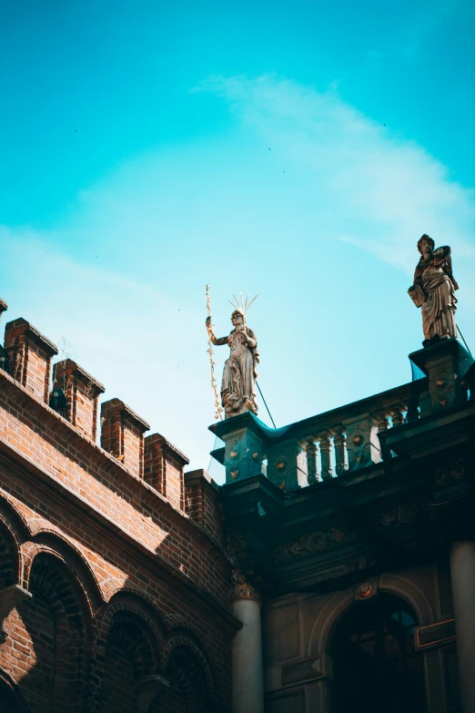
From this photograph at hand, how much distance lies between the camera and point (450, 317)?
21609mm

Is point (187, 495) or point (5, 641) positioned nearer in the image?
point (5, 641)

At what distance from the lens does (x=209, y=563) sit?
21.0 m

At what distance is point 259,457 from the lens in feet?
72.9

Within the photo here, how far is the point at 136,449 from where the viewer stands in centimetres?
2016

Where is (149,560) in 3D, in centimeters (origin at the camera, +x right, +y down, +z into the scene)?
(-117, 272, 1944)

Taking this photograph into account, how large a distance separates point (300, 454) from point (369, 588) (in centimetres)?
249

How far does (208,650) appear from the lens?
66.7 feet

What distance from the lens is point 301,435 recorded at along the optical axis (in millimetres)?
22266

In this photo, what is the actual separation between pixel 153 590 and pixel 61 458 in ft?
8.00

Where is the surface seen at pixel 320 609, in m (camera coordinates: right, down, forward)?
(1.20, 3.66, 21.08)

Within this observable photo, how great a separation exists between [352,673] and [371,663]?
0.31 m

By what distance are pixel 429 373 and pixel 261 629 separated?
14.7ft

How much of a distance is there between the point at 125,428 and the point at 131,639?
289cm

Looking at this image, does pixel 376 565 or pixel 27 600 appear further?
pixel 376 565

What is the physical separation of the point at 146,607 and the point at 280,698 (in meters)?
2.74

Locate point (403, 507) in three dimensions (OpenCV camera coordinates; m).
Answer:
(2.35, 2.14, 20.66)

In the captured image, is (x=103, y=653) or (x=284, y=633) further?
(x=284, y=633)

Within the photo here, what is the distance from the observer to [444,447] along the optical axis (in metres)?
20.0

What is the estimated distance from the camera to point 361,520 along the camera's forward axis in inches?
820

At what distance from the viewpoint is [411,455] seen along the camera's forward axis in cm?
2020
